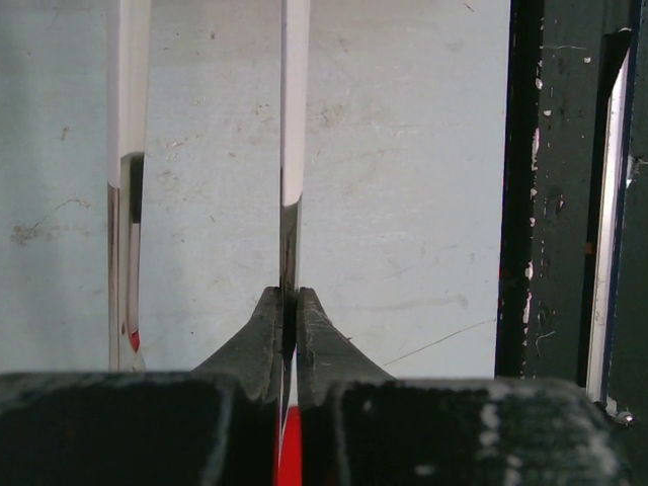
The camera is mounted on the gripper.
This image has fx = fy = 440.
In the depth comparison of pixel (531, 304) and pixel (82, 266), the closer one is pixel (82, 266).
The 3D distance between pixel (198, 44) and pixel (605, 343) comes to thirty-one centimetres.
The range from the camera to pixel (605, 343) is twenty-nine centimetres.
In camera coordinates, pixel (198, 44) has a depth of twenty-two centimetres.
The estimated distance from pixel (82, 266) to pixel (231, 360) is eighteen centimetres.
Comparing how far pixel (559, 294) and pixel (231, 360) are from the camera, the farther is pixel (559, 294).
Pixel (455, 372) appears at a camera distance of twenty-eight centimetres.
